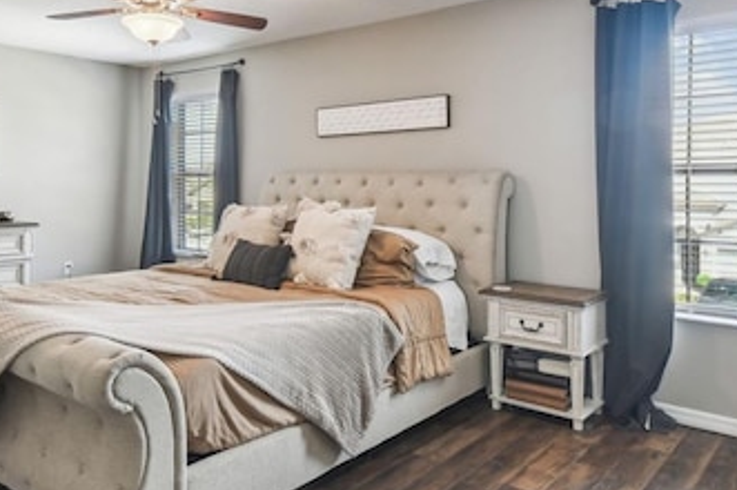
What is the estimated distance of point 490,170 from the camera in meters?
3.99

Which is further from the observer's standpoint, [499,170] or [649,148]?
[499,170]

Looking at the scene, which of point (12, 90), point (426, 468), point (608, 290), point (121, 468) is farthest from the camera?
point (12, 90)

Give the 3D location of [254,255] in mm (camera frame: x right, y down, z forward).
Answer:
(-671, 46, 3758)

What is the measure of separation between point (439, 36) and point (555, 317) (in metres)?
2.04

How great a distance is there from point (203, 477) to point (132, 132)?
16.4ft

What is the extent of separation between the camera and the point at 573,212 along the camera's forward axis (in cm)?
372

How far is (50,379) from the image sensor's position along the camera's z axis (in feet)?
6.84

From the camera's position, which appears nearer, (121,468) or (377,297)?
(121,468)

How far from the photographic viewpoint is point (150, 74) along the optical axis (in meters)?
6.23

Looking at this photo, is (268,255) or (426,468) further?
(268,255)

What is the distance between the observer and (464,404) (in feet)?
12.5

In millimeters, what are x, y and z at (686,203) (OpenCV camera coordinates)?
(1723, -233, 3383)

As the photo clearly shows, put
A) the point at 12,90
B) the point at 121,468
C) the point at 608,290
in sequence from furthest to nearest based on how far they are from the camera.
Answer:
the point at 12,90 > the point at 608,290 > the point at 121,468

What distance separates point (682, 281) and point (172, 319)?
2.66 metres

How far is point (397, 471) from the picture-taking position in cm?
297

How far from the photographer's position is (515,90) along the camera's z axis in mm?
3880

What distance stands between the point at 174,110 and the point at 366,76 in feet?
7.75

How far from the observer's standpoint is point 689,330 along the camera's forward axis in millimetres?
3398

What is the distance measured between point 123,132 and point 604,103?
15.8 feet

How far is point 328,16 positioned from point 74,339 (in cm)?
306

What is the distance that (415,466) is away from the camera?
301 centimetres

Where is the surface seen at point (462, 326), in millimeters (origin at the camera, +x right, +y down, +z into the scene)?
(544, 457, 3706)
